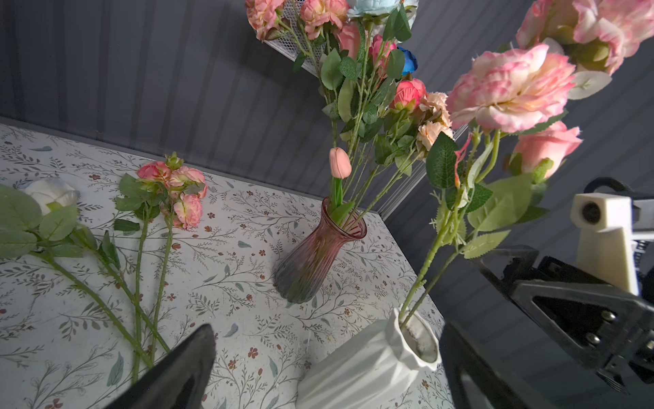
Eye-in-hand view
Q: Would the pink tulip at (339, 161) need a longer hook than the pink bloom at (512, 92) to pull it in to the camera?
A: yes
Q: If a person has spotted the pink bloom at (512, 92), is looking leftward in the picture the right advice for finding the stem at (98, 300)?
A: yes
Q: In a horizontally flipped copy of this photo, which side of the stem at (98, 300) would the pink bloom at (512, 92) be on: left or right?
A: left
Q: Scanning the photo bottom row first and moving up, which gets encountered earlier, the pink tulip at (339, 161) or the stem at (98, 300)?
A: the stem
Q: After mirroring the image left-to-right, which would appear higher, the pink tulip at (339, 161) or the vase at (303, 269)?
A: the pink tulip
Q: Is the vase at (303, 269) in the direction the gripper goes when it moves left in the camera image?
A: yes
